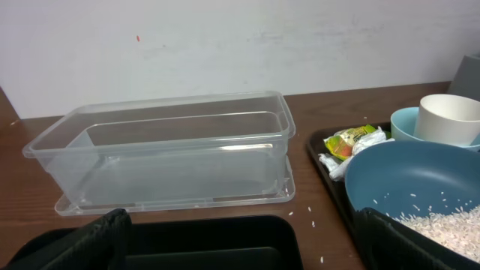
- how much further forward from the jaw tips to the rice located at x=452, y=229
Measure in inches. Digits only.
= 4.5
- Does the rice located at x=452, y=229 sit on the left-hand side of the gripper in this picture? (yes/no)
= No.
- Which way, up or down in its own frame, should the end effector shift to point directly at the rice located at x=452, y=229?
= down
